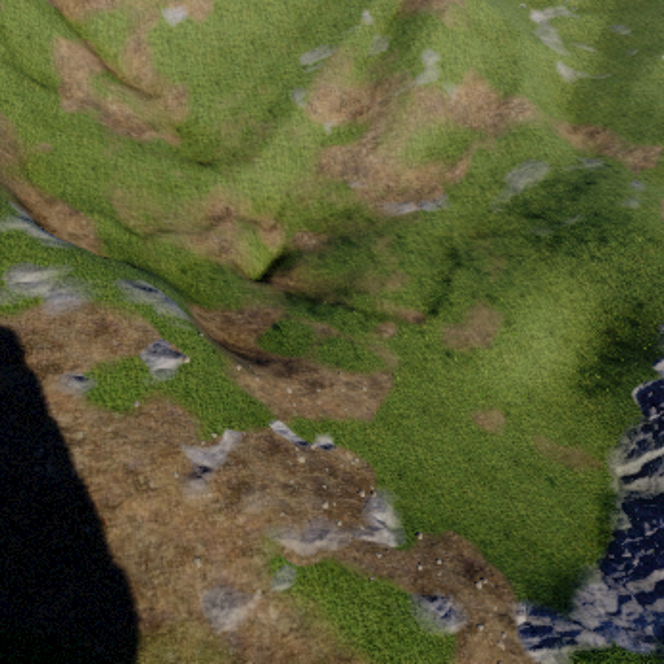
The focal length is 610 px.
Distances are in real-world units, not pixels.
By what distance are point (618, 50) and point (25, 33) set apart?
1956 inches

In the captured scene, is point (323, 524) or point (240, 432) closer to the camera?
point (323, 524)

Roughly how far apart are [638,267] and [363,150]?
65.3 ft

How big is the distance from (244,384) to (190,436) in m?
4.65

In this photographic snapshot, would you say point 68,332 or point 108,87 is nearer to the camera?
point 68,332

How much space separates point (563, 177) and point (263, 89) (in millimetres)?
23060

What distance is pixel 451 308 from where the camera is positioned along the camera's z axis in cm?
3650

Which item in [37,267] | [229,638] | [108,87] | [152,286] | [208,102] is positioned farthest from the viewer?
[208,102]

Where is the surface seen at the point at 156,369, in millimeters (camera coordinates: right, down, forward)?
(-7029, 1415, 23830)

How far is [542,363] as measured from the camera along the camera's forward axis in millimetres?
35486

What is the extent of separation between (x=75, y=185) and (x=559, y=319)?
29616 millimetres

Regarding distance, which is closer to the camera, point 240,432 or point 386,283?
point 240,432

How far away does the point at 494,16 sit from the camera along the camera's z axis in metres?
52.1

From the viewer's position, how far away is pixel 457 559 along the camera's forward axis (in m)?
23.7

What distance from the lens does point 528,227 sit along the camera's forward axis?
42303 millimetres

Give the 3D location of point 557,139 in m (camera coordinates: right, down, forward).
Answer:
(16.98, -14.93, 47.93)

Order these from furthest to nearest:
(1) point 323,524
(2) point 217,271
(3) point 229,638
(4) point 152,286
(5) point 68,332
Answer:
(2) point 217,271, (4) point 152,286, (5) point 68,332, (1) point 323,524, (3) point 229,638

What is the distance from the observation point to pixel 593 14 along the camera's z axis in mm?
59603

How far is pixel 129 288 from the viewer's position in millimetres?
26685

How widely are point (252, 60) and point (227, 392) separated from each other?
32.8m

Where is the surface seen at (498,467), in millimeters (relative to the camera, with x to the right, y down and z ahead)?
(7492, 6137, 29652)

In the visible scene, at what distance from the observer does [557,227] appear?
4164 centimetres

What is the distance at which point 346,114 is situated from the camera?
46891mm
